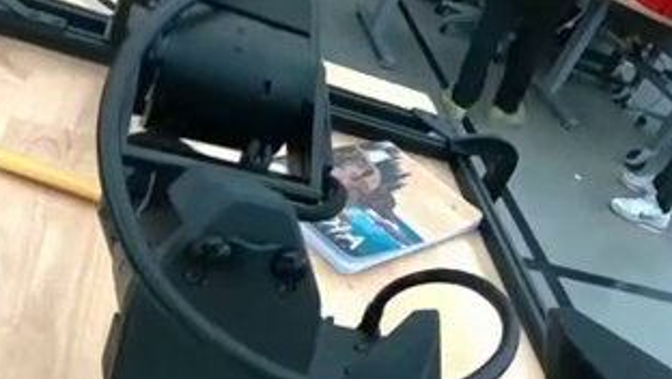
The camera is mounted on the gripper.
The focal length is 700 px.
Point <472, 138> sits 81.4 centimeters from the camera.
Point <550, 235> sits 262.9 centimeters from the camera.
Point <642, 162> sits 361.5 centimeters from the camera.
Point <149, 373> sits 20.4 centimeters from the camera.
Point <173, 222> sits 23.0 centimeters from the camera.
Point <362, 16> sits 377.4 centimeters from the camera.
